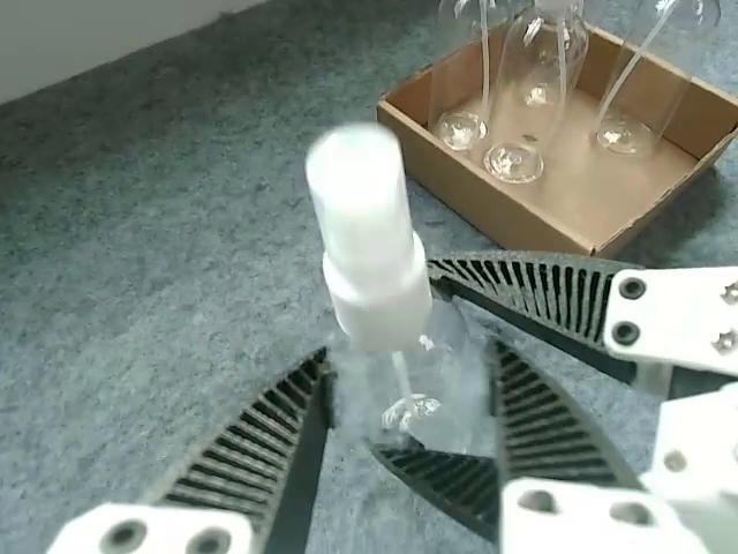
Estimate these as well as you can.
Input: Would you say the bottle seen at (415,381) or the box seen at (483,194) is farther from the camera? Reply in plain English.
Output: Ranking the bottle seen at (415,381) and the box seen at (483,194) by depth, the farther comes out as the box.
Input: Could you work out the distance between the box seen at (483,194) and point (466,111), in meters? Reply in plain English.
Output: A straight line from the box seen at (483,194) to point (466,111) would be 0.078 m long.
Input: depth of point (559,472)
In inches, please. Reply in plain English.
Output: Point (559,472) is at a depth of 3.2 in.
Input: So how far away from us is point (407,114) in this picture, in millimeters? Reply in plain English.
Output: The depth of point (407,114) is 331 mm.
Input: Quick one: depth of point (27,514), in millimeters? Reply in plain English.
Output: Point (27,514) appears at a camera distance of 232 mm.
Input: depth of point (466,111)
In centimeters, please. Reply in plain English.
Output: The camera is separated from point (466,111) by 33.1 cm.
